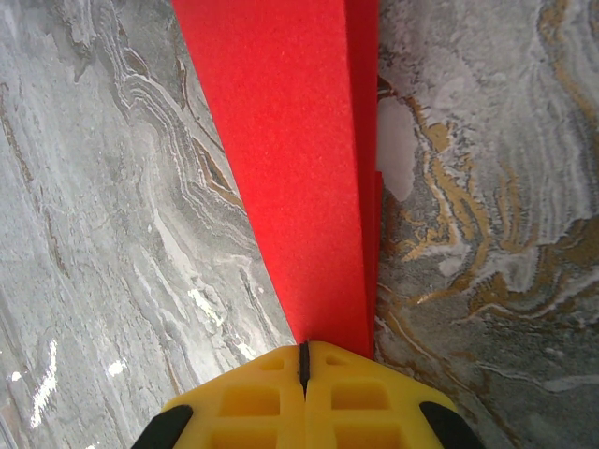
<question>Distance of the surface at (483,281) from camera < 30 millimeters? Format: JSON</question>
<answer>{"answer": false}</answer>
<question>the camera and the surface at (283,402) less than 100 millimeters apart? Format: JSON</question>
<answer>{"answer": true}</answer>
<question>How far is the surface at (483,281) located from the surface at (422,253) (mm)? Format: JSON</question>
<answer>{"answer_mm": 13}</answer>
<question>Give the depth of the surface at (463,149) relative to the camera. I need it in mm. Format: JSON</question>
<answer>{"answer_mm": 70}</answer>
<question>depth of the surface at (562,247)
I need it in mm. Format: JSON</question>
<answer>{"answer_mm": 63}</answer>
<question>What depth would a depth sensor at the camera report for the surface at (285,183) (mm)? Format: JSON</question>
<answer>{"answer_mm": 88}</answer>
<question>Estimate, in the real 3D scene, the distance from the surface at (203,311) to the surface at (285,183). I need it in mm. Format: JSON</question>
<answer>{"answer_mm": 57}</answer>
